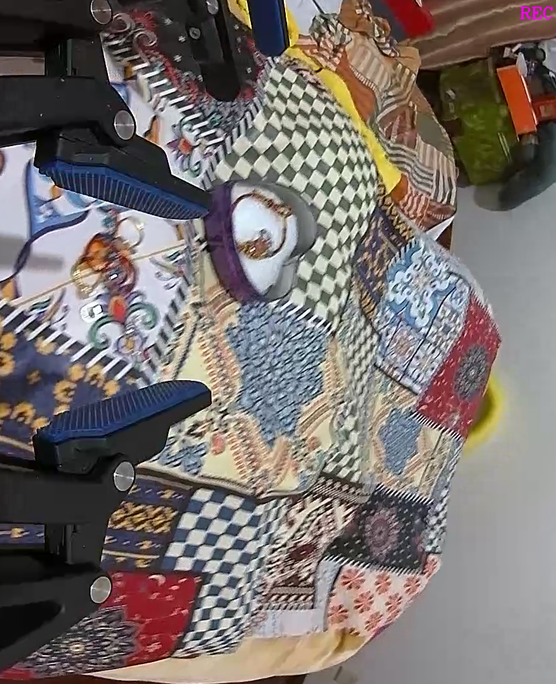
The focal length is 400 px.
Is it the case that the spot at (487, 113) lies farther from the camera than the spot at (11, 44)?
Yes
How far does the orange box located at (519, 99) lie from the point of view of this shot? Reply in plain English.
The z-distance from the camera to the orange box located at (519, 99) is 43.4 inches.
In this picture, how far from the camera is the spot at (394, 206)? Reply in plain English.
The spot at (394, 206) sits 19.2 inches from the camera.
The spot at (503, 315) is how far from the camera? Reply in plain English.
In this image, the depth of the spot at (503, 315) is roughly 54.8 inches.
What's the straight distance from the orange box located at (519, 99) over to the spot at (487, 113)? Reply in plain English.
Between the orange box located at (519, 99) and the spot at (487, 113), the distance is 6.0 inches.
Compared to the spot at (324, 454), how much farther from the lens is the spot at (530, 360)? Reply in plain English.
Relative to the spot at (324, 454), the spot at (530, 360) is further back by 33.5 inches.
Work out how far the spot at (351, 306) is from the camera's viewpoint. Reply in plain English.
The distance from the camera to the spot at (351, 306) is 17.2 inches.
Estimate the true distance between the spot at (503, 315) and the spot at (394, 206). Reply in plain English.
Measured point to point, the spot at (503, 315) and the spot at (394, 206) are 45.9 inches apart.
